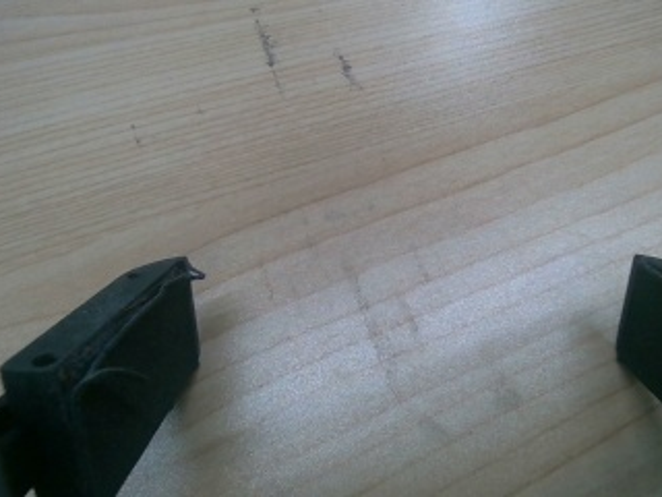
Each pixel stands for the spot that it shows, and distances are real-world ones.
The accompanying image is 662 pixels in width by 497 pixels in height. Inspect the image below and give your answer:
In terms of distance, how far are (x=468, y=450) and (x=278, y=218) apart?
0.069 m

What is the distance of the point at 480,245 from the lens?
10.8 centimetres

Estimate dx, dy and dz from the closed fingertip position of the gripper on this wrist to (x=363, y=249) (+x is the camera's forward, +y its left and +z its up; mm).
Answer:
(-3, 9, 7)

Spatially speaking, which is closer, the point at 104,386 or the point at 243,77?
the point at 104,386

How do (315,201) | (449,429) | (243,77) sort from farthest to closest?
(243,77)
(315,201)
(449,429)

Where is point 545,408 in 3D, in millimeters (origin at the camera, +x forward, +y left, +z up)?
(91, -45, -34)

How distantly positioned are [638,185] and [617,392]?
0.056 m

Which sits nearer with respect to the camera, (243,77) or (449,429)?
(449,429)

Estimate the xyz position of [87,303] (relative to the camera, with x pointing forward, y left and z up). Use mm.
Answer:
(73, 38, -9)

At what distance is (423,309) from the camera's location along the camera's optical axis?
102 millimetres

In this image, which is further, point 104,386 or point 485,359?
point 485,359

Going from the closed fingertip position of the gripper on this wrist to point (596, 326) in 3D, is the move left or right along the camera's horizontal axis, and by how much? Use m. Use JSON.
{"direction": "right", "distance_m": 0.043}

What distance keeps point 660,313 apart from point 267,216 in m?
0.086

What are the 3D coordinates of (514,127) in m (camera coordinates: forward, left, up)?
(0.124, -0.052, 0.034)

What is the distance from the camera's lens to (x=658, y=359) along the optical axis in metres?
0.074

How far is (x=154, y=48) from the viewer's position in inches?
5.76

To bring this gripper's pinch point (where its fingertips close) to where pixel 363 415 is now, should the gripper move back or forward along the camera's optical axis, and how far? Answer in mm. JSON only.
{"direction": "back", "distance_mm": 19}

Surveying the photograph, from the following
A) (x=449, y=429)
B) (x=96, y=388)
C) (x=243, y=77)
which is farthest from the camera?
(x=243, y=77)

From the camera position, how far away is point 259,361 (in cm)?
10.0

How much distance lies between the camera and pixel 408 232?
0.111 metres

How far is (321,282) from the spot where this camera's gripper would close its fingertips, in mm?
20

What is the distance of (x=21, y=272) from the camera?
11.4 centimetres

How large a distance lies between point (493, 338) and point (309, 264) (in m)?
0.046

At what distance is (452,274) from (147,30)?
0.414 ft

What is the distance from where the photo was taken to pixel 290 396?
96 mm

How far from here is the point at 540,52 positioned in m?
0.136
